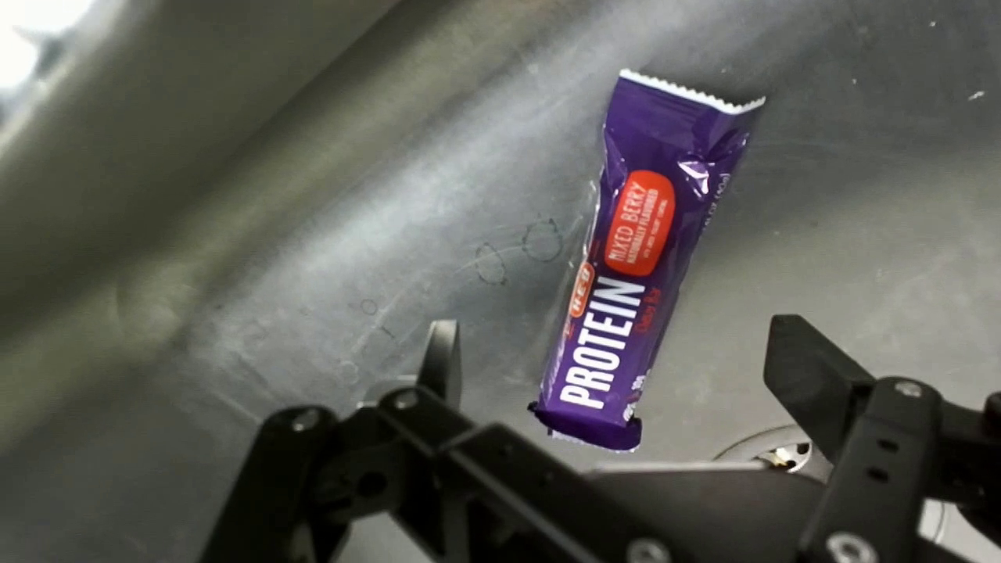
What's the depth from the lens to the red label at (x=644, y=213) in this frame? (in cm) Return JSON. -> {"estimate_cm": 19.3}
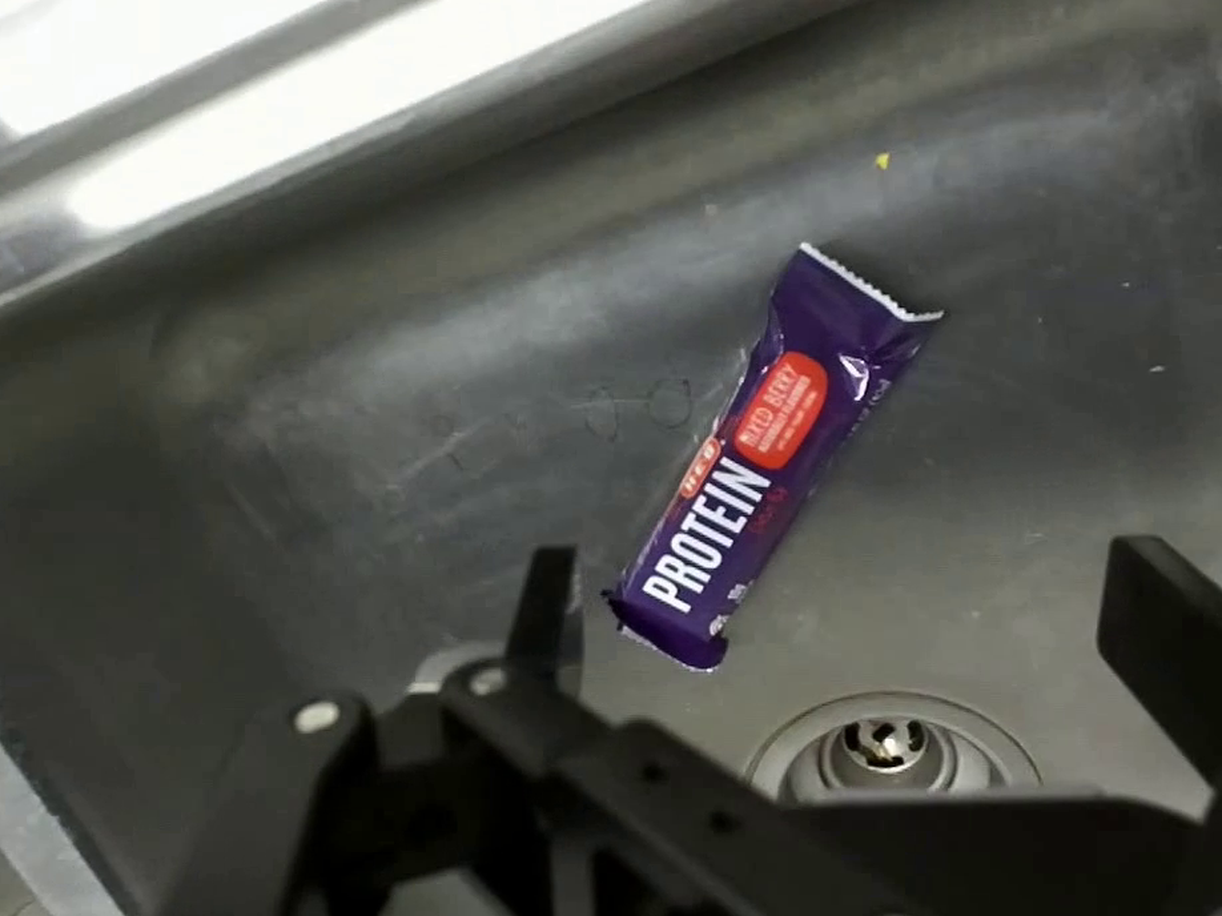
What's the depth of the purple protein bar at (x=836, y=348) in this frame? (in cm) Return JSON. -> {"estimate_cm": 28.8}
